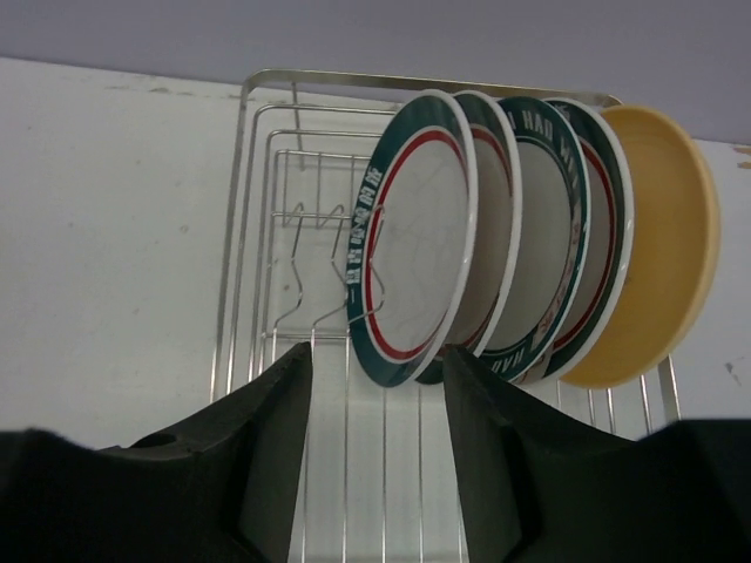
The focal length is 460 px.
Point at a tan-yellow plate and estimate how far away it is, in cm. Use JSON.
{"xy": [676, 210], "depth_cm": 26.5}
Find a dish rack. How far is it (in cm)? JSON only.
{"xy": [377, 499], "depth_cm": 37.1}
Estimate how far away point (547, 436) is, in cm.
7.4
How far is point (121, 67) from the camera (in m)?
0.445
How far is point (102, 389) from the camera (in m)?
0.372
